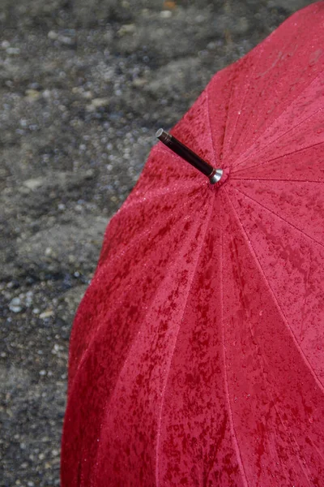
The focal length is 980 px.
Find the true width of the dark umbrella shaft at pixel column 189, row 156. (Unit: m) I'd estimate 0.011m.
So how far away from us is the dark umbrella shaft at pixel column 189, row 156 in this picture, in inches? About 39.3in from the camera.
